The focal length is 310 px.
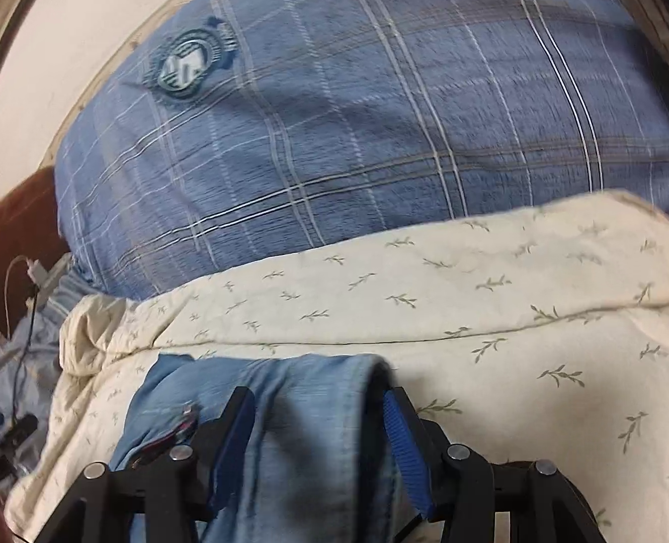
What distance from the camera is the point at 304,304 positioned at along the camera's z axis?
27.4 cm

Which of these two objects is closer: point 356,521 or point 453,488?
point 453,488

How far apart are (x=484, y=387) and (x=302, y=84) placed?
30.8 cm

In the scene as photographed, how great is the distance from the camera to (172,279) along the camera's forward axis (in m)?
0.426

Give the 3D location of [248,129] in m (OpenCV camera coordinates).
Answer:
(-0.094, -0.163, 0.313)

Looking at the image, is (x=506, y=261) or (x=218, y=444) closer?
(x=218, y=444)

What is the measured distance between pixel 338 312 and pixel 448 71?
24.7cm

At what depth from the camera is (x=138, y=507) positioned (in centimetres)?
5.0

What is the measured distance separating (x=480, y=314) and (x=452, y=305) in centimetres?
2.2

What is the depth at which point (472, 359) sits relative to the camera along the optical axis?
16.4 cm

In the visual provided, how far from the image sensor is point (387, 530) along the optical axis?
91mm

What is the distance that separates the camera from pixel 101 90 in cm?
37.5

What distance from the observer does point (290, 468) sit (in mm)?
104

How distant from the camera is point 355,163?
11.48 inches

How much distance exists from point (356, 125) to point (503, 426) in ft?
0.894

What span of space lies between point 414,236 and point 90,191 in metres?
0.561

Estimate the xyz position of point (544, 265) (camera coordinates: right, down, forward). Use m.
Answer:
(0.150, -0.009, 0.183)

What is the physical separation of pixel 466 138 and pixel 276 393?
25.9cm

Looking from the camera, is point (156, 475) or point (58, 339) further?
point (58, 339)

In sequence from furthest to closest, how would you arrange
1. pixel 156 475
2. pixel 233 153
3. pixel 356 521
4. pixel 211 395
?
1. pixel 233 153
2. pixel 211 395
3. pixel 356 521
4. pixel 156 475

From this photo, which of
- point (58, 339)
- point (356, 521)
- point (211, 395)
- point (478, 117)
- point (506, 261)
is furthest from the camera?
point (58, 339)

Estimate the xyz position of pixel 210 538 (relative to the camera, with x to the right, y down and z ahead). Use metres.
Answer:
(-0.055, 0.118, 0.091)

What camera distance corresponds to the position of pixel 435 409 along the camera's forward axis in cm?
15.0
